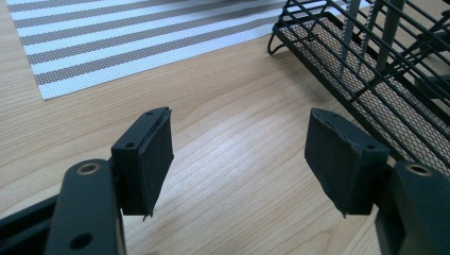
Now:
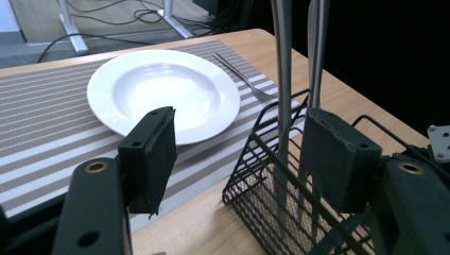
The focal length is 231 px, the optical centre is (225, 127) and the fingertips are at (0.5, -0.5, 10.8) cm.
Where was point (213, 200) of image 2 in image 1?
[257, 50]
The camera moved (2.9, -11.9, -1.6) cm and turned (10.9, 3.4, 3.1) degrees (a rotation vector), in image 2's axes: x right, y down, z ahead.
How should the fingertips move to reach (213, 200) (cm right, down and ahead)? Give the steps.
Same point in image 1: (257, 50)
Lens distortion: small
Without the rotation = (257, 50) rotated by (-10.9, -3.4, -3.1) degrees = (239, 96)
Shift in y = 96 - 200 = -104 px
Pixels from centre = 96 - 127 = -31 px
Depth = (focal length * move down - pixels from centre * move ahead) / shift = (231 * (-11.9) - (-31) * (-1.6)) / (-104) = (-2748.9 - 49.6) / (-104) = -2798.5 / (-104) = 26.9 cm
Right of the camera = (x - centre x) * depth / focal length = (213 - 225) * 26.9 / 231 = -1.4 cm
Down from the camera = (y - centre y) * depth / focal length = (200 - 127) * 26.9 / 231 = 8.5 cm
From the fingertips = (right, down, depth) - fingertips = (-1.4, 8.5, 26.9) - (0.5, -0.5, 10.8) = (-1.9, 9.0, 16.1) cm
Between the fingers? no
